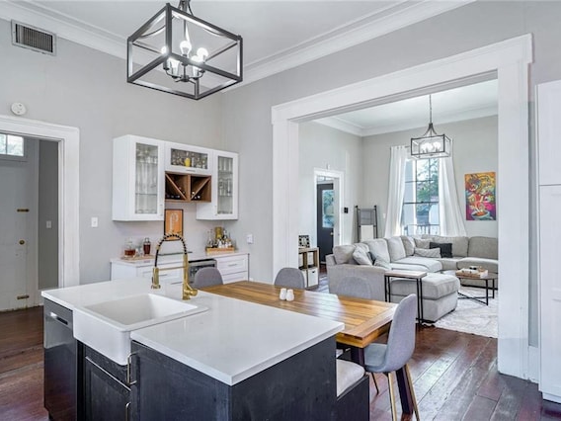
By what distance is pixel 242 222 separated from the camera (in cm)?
504

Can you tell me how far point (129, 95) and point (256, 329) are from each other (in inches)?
152

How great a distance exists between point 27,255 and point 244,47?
167 inches

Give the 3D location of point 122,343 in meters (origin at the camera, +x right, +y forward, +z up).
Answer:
(-0.64, 1.43, -0.54)

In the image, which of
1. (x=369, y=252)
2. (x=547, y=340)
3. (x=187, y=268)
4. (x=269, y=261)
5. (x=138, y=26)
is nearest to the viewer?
(x=187, y=268)

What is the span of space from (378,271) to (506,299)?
2004mm

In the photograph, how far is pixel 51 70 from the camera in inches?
145

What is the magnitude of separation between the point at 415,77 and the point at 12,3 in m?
3.87

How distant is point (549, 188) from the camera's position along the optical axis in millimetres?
2413

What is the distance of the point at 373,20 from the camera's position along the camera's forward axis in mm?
3551

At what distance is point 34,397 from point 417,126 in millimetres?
8137

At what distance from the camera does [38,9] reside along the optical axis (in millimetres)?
3418

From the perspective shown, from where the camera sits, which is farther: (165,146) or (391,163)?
(391,163)

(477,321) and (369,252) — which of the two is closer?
(477,321)

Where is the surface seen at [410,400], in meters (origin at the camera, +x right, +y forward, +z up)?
(0.87, 2.35, -1.27)

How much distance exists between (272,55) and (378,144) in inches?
197

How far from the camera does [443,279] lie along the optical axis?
177 inches

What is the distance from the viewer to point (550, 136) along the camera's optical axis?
2427 millimetres

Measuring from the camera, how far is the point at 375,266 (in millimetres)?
5410

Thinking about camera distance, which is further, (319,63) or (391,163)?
(391,163)

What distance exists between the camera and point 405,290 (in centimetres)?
453

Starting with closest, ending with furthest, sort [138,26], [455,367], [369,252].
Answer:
1. [455,367]
2. [138,26]
3. [369,252]

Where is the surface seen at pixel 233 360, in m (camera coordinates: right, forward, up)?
(-0.15, 1.11, -0.47)
